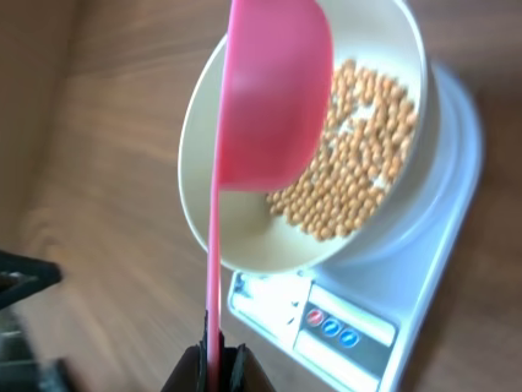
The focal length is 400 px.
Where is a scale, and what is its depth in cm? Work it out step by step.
Position in the image: (340, 312)
Opposite edges: (294, 358), (481, 162)
Size in pixels = √((481 - 294)² + (358 - 162)²) = 271 px
True size ≈ 17.5 cm
Distance = focal length · true size / size in pixels = 400 · 17.5 / 271 = 25.8 cm
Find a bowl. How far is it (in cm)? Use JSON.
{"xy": [266, 246], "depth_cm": 26.1}
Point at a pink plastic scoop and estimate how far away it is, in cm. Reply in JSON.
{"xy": [279, 44], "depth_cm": 11.2}
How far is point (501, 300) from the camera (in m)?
0.213
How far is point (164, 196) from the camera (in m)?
0.477
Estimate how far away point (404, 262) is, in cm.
23.2
